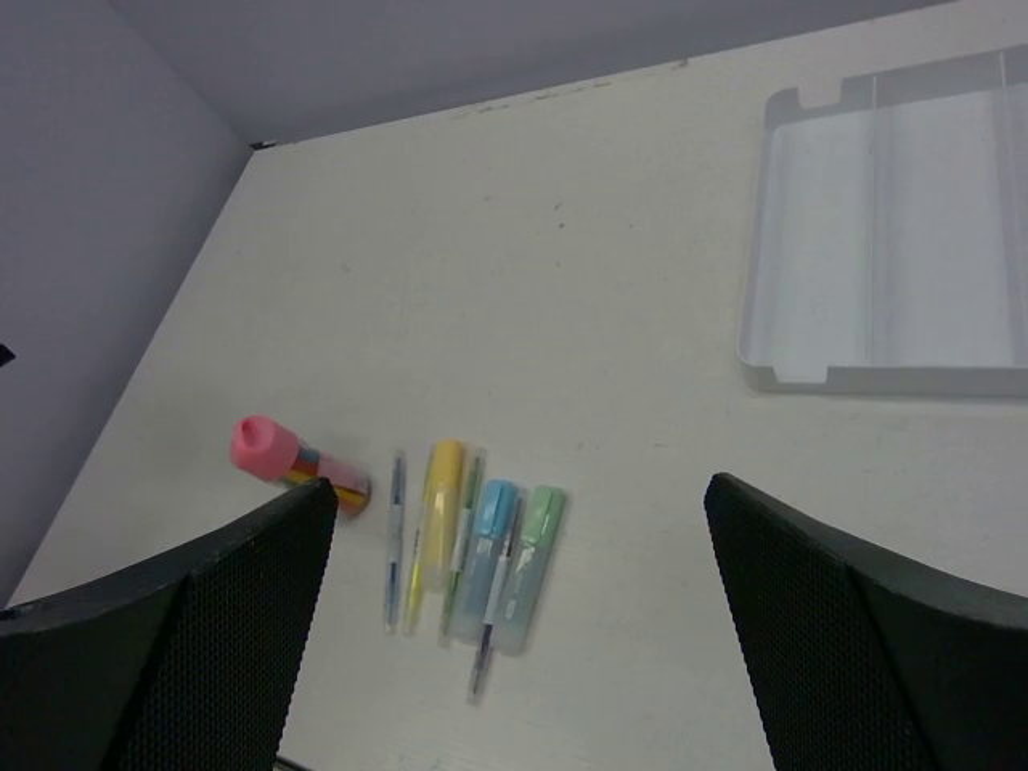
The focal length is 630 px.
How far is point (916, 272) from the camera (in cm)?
42.9
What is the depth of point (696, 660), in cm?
38.0
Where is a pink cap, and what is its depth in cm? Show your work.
Pixel: (265, 448)
Edge pixels: (233, 432), (292, 462)
Apparent size = √((292 − 233)² + (462 − 432)²) = 66 px
Physical size ≈ 4.6 cm
Depth = focal length × physical size ÷ apparent size = 630 × 4.6 ÷ 66 = 43.9 cm
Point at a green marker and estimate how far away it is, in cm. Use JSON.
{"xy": [473, 477], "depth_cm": 50.5}
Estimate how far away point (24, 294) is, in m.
0.741
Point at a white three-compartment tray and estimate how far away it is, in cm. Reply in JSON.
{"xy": [887, 285], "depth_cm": 43.4}
